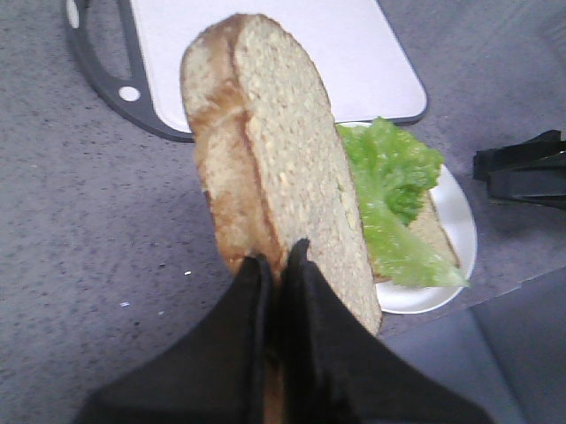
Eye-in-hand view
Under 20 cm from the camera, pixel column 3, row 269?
no

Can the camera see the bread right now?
yes

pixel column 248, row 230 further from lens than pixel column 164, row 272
no

